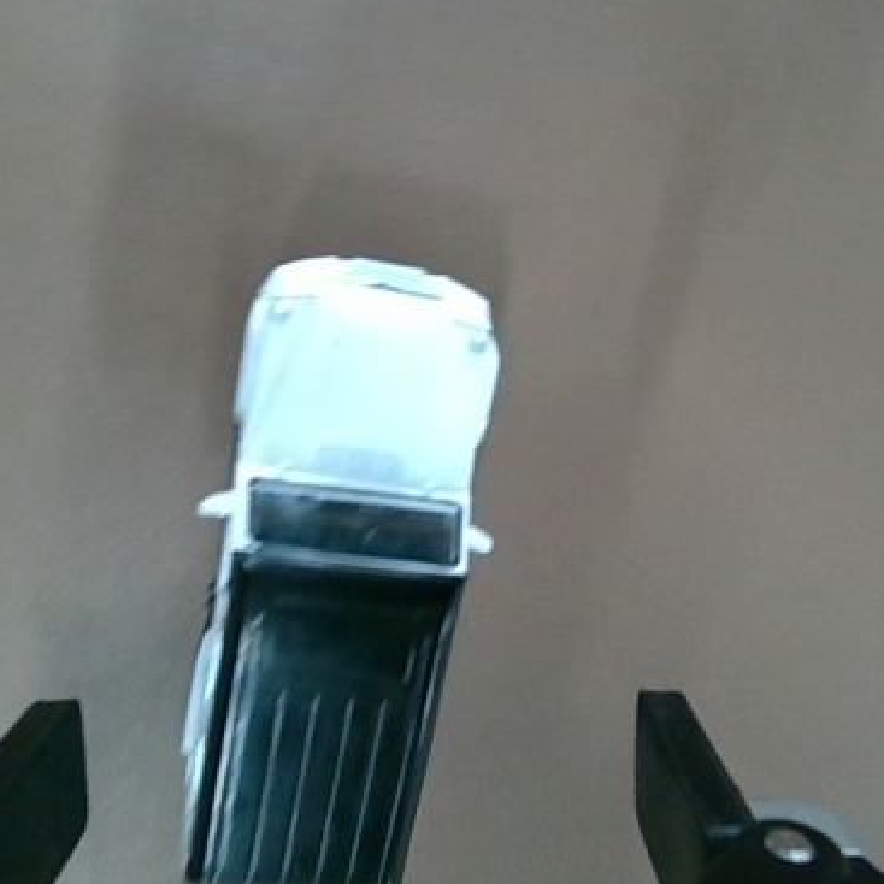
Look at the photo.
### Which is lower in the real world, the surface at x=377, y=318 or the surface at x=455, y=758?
The surface at x=455, y=758.

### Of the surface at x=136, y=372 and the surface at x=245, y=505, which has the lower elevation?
The surface at x=136, y=372.

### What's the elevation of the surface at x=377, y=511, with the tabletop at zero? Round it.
About 4cm.

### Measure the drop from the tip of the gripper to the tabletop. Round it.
About 5cm.

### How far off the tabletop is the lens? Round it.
About 20cm.

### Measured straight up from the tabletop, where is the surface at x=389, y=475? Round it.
About 4cm.

